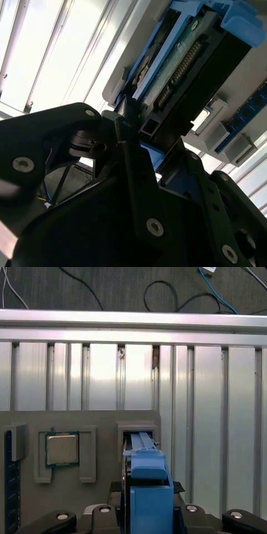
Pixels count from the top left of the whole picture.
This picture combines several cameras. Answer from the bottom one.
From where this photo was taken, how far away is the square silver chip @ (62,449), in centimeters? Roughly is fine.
~26 cm
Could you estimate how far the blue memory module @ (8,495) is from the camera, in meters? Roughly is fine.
~0.24 m
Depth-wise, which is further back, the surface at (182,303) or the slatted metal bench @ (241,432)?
the surface at (182,303)
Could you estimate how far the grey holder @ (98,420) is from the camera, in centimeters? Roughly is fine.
~27 cm
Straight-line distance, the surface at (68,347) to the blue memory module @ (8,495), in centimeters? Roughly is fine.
~17 cm
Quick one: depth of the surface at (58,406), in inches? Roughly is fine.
~11 in
